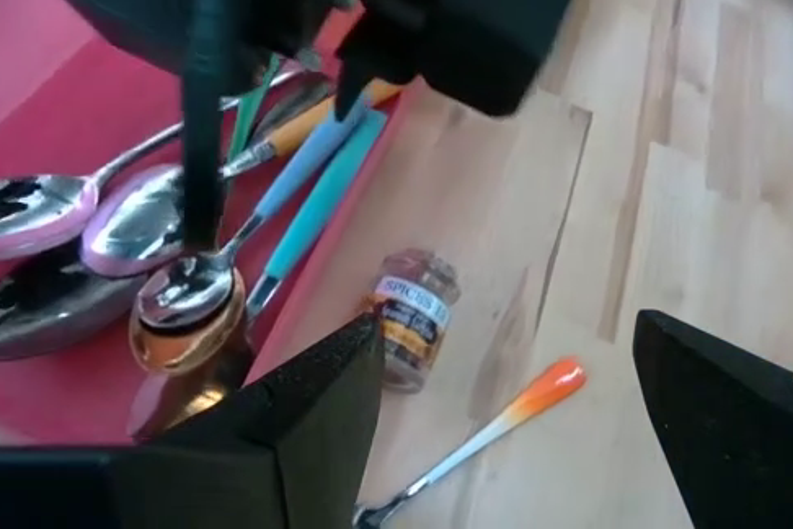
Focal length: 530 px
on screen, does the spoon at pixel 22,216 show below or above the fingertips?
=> above
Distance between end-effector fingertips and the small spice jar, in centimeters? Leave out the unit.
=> 11.8
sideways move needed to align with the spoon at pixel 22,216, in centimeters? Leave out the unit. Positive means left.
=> +18.9
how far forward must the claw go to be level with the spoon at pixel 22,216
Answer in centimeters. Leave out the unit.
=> 10.5
